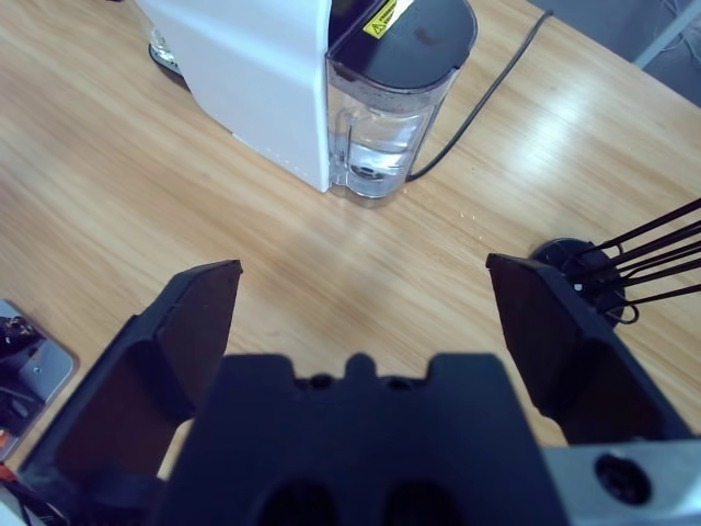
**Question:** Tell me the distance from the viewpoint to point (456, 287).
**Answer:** Approximately 34.3 cm.

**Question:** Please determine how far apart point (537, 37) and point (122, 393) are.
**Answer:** Approximately 59.1 cm.

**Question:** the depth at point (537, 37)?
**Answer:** Approximately 43.9 cm.

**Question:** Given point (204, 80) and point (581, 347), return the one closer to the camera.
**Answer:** Point (581, 347).

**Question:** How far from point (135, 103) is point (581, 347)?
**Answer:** Approximately 47.6 cm.

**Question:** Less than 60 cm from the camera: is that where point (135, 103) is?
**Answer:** Yes.

